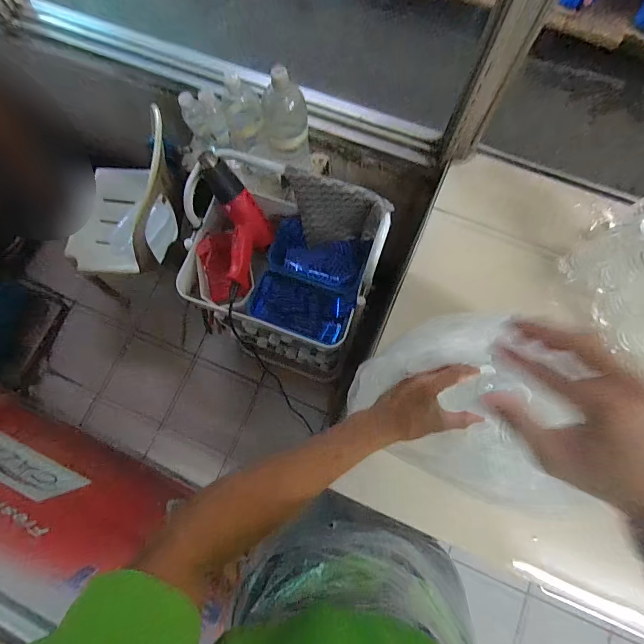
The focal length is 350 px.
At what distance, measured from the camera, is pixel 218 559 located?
0.972 ft

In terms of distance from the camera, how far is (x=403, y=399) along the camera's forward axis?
417mm

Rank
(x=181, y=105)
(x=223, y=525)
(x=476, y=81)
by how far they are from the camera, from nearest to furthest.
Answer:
(x=223, y=525) → (x=476, y=81) → (x=181, y=105)

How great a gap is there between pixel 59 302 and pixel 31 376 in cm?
33.4

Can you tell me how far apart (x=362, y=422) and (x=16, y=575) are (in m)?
0.75

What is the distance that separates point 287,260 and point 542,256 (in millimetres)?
558

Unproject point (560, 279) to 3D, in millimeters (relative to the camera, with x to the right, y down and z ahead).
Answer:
(491, -87, 721)

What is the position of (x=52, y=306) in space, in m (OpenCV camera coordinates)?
(-1.185, -0.070, 1.549)

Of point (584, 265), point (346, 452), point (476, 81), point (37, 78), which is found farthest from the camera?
point (37, 78)

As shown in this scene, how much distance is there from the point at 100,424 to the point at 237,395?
1.984 feet

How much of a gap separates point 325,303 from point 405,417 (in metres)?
0.46

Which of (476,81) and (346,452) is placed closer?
(346,452)

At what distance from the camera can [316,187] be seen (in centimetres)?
73.4

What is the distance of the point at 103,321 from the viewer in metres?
1.54

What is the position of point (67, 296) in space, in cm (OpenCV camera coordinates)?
(-115.4, -11.3, 159.9)

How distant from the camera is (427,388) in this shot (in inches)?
16.44

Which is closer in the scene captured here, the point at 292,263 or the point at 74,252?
the point at 292,263

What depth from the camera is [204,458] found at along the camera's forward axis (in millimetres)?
1424

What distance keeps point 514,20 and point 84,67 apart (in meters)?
1.31

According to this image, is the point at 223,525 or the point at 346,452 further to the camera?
the point at 346,452

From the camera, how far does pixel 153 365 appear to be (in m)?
1.64

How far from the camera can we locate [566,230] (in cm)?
74.2

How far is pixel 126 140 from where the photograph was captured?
1.42m
